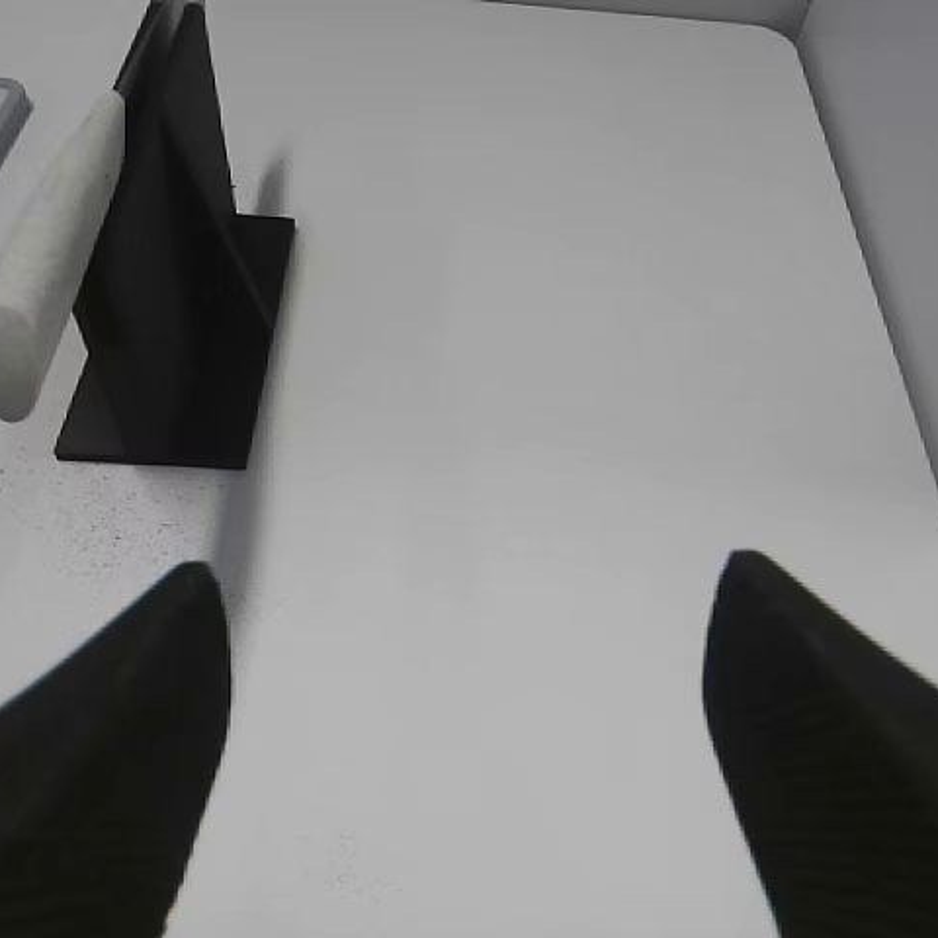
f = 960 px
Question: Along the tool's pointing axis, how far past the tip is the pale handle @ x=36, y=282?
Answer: 155 mm

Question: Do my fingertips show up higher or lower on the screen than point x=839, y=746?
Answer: Higher

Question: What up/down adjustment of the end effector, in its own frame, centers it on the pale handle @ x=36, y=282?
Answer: Up: 3 mm

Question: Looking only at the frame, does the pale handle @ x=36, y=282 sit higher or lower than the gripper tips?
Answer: Higher

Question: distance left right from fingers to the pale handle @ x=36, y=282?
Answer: Left: 115 mm

